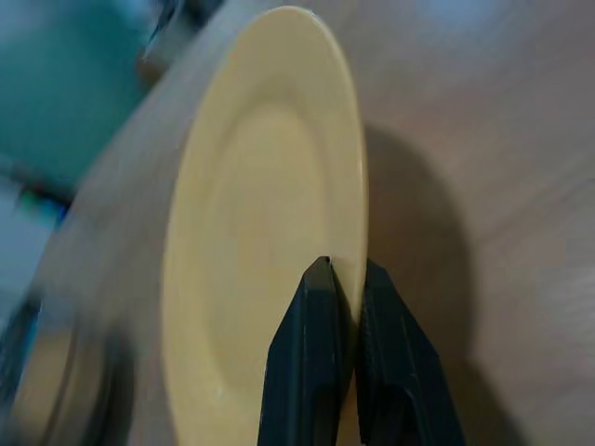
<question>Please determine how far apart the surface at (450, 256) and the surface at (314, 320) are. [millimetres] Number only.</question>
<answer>67</answer>
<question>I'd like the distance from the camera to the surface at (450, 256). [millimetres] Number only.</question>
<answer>121</answer>
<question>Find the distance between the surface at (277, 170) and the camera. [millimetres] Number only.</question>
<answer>162</answer>
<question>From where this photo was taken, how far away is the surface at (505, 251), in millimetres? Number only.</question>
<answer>110</answer>
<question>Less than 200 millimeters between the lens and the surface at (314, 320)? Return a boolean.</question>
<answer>True</answer>
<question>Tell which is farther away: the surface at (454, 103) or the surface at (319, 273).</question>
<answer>surface at (454, 103)</answer>
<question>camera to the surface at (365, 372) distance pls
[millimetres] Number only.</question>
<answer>69</answer>
